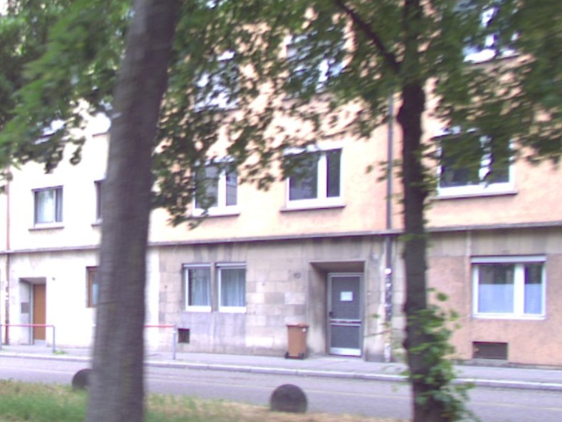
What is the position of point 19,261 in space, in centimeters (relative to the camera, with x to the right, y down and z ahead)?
(-925, 165, 2555)

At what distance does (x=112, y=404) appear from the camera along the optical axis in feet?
29.5

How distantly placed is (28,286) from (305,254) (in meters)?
11.2

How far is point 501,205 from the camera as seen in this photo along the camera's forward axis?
1804cm

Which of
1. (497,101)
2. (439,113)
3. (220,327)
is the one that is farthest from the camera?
(220,327)

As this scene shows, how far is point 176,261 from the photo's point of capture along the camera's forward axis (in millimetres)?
22213

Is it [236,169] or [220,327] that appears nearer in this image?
[236,169]

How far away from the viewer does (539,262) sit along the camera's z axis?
17739mm

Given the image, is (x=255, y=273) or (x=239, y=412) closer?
(x=239, y=412)

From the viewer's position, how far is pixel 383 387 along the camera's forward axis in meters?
14.3

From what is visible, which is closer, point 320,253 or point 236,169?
point 236,169

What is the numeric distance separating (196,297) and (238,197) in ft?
16.2

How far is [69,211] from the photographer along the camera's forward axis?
24580mm

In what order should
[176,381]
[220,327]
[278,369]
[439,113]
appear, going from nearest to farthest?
[439,113] < [176,381] < [278,369] < [220,327]

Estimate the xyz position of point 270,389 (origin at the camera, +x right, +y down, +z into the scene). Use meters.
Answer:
(-0.19, 3.15, 13.79)

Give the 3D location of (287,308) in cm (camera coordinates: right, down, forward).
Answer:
(13, 251, 2031)

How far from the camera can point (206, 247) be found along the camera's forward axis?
2172 centimetres

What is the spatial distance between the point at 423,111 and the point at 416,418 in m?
3.61

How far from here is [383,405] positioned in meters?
11.6

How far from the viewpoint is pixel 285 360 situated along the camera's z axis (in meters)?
19.4

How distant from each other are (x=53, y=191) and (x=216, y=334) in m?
8.35

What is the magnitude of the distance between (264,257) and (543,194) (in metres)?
6.77

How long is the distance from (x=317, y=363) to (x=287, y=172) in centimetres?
511
